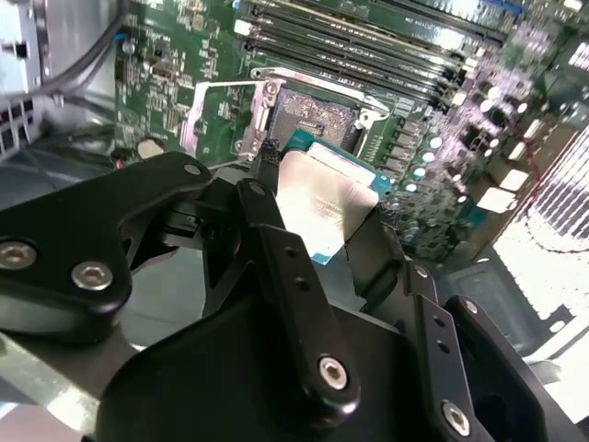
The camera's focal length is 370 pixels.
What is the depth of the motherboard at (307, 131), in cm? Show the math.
True span ≈ 32.6 cm
Opposite edges: (116, 131), (576, 131)
Span in the image = 576 - 116 = 460 px
Distance from the camera = focal length · true span / span in the image = 370 · 32.6 / 460 = 26.2 cm
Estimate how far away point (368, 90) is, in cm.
25.6
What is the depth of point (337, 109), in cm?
26.2
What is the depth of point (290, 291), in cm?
7.4
